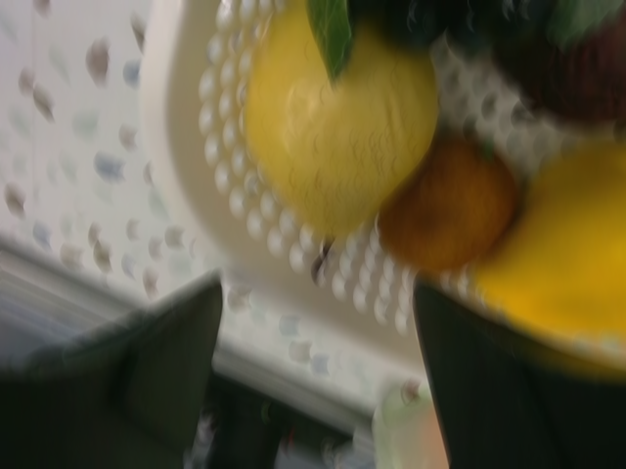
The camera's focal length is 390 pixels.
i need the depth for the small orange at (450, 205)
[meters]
0.155
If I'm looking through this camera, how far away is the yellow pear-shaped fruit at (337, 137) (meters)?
0.116
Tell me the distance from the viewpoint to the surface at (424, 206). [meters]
0.158
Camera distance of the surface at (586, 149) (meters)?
0.161
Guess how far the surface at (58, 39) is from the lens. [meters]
0.195
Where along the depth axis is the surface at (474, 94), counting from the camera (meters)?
0.170
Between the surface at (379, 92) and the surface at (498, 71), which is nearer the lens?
surface at (379, 92)
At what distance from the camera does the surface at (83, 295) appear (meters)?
0.335
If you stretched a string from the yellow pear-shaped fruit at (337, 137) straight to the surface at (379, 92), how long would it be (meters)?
0.017
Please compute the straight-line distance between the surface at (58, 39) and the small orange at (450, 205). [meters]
0.211
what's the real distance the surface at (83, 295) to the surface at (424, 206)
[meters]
0.314
